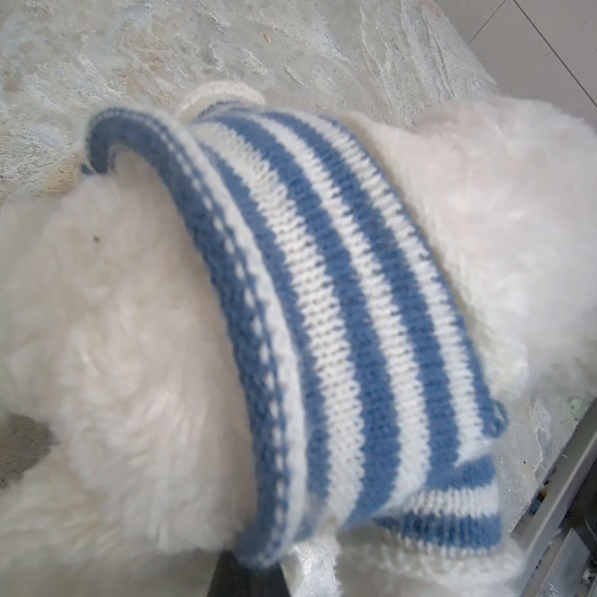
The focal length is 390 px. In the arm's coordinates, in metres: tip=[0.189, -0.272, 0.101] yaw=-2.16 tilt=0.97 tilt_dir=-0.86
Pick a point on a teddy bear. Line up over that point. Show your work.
Teddy bear: pixel (271, 323)
Spot straight below the gripper: (243, 553)
Offset right in the picture ≈ -0.014 m, after correcting for the viewing angle (in raw pixels, the point is right of the landing spot)
Offset up in the picture ≈ 0.033 m
Picture right, in the arm's axes = (cos(yaw), sin(yaw)) = (cos(-2.16), sin(-2.16)) = (-0.556, -0.831)
Picture up, in the arm's axes = (-sin(yaw), cos(yaw)) = (0.831, -0.556)
Move = offset right · picture right + offset up · picture up = -0.014 · (-0.556, -0.831) + 0.033 · (0.831, -0.556) = (0.035, -0.007) m
Target = tip + move = (0.189, -0.272) + (0.035, -0.007) = (0.224, -0.279) m
Length of the move = √(0.035² + (-0.007)²) = 0.036 m
Lined up before moving (within 0.02 m)? 0.036 ≥ 0.02, so no
